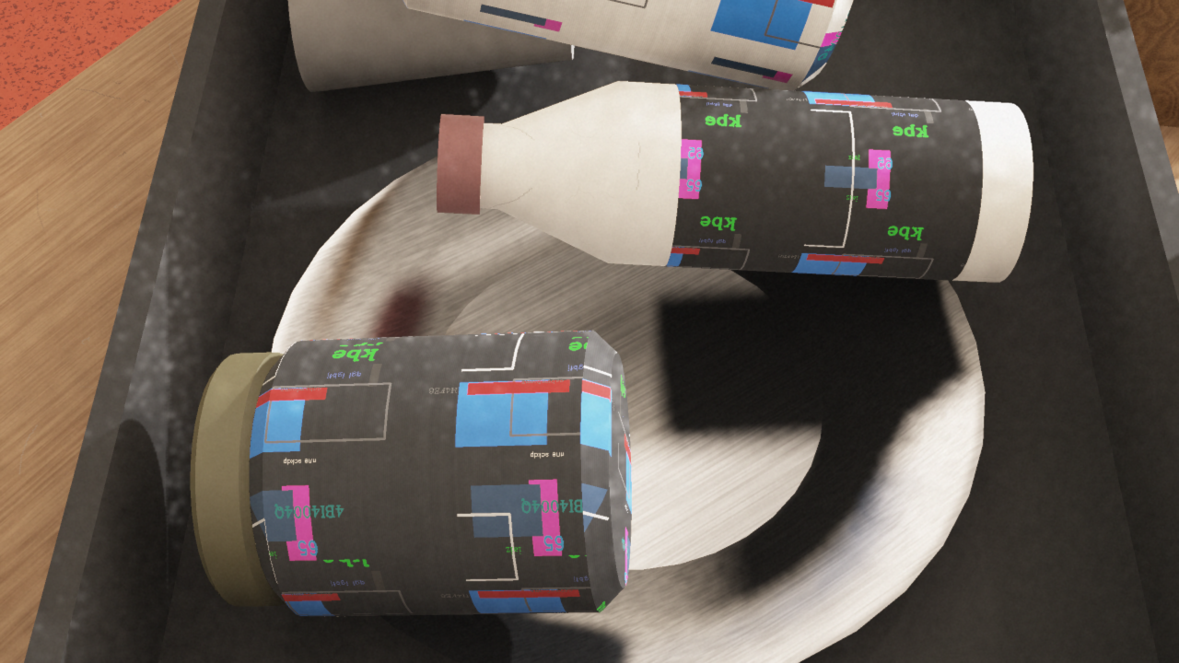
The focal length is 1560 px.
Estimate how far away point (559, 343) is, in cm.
39.3
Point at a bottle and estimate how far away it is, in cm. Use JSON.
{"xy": [756, 180], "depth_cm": 45.6}
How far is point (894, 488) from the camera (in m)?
0.461
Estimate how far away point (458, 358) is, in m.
0.391
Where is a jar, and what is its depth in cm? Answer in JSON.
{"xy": [416, 475], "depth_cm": 37.5}
